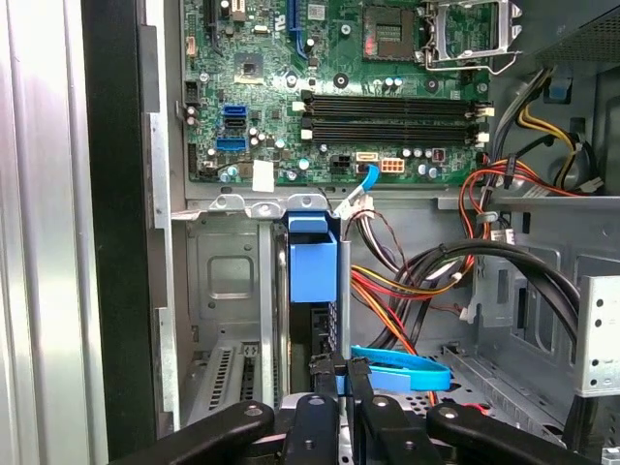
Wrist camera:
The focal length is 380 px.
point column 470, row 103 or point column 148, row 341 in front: Point column 148, row 341
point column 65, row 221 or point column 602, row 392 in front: Point column 602, row 392
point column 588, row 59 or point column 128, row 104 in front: Point column 128, row 104
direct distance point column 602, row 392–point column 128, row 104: 24.9 cm
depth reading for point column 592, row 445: 18.6 cm
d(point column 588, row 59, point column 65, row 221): 42.2 cm
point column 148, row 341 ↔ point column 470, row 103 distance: 28.7 cm
